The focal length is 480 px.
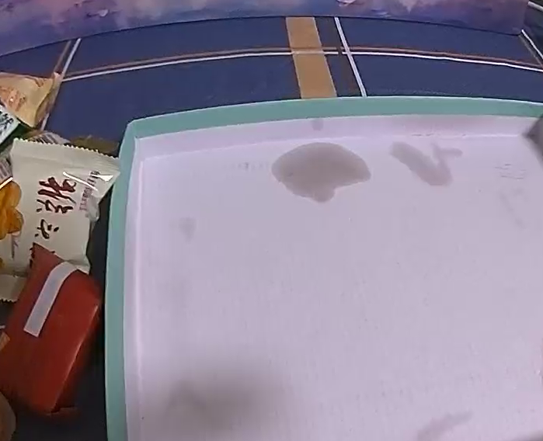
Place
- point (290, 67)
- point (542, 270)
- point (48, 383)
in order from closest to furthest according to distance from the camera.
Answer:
point (48, 383), point (542, 270), point (290, 67)

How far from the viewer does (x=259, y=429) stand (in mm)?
194

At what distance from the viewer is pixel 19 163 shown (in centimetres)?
22.7

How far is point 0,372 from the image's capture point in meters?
0.18

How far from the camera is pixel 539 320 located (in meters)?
0.23

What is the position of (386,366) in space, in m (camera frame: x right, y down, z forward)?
(0.054, 0.068, 0.211)

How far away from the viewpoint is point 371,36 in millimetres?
393

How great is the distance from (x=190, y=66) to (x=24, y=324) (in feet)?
0.80

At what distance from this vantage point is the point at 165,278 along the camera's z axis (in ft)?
0.79

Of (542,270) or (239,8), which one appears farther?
(239,8)

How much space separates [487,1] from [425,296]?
0.33 metres

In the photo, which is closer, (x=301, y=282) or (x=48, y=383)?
(x=48, y=383)

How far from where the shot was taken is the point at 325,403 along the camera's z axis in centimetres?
20.1

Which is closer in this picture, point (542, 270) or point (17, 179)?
point (17, 179)

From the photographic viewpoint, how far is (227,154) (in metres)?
0.29

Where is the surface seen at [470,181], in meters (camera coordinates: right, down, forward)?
(0.125, -0.028, 0.285)

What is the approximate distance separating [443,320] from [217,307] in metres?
0.11

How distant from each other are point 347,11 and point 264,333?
0.32 metres

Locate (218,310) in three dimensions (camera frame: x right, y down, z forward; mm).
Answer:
(-26, 44, 230)

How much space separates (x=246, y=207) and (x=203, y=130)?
0.06 meters

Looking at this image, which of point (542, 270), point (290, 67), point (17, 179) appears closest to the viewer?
point (17, 179)

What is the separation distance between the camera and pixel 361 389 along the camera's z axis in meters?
0.20

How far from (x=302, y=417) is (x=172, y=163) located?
17.1 cm
